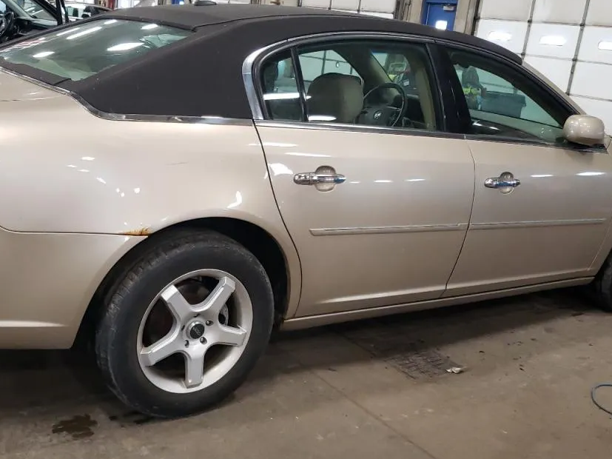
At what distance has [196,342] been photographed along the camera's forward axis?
7.54 feet

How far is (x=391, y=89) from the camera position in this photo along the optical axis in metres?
2.96

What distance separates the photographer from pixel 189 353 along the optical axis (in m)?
2.28

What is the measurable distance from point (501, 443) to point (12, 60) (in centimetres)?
236

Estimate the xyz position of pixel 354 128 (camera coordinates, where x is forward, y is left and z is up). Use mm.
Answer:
(2568, -176, 375)

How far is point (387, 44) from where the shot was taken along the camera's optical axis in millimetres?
2806

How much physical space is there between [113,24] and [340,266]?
140 centimetres

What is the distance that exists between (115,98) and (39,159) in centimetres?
35

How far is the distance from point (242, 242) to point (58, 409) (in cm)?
87

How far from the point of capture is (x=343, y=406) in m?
2.61

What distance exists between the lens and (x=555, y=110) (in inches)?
132

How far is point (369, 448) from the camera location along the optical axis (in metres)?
2.36

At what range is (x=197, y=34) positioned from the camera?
7.85 ft

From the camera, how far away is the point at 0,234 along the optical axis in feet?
6.00

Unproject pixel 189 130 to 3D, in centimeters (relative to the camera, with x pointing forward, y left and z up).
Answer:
(215, 37, 31)

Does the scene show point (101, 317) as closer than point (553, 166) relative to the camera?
Yes

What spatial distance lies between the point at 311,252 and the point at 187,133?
639mm

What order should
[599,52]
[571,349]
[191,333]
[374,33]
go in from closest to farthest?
[191,333], [374,33], [571,349], [599,52]

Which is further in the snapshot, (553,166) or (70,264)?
(553,166)

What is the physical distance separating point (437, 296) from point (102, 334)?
1517 mm

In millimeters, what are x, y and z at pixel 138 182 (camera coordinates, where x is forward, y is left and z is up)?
(2005, 502, 140)

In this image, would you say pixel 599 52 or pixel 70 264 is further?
pixel 599 52

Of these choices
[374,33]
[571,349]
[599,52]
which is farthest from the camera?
[599,52]
